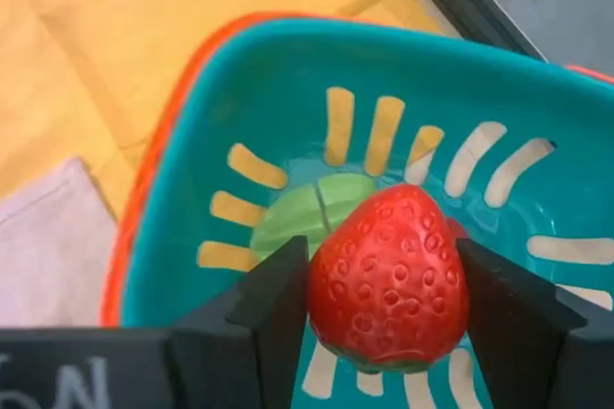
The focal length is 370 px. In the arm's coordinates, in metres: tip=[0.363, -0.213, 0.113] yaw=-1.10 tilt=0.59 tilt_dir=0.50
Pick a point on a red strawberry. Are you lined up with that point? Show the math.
Red strawberry: at (389, 280)
Spot straight below the gripper: (379, 267)
Offset right in the picture ≈ 0.001 m
Offset up in the picture ≈ -0.004 m
Picture right, in the arm's axes = (cos(yaw), sin(yaw)) = (cos(-1.10), sin(-1.10)) = (0.454, -0.891)
Picture up, in the arm's axes = (-sin(yaw), cos(yaw)) = (0.891, 0.454)
Move = offset right · picture right + offset up · picture up = 0.001 · (0.454, -0.891) + (-0.004) · (0.891, 0.454) = (-0.003, -0.003) m
New position = tip + move = (0.363, -0.213) + (-0.003, -0.003) = (0.360, -0.216) m
Distance to move = √((-0.003)² + (-0.003)²) = 0.004 m
Lined up (within 0.02 m)? 0.004 < 0.02, so yes
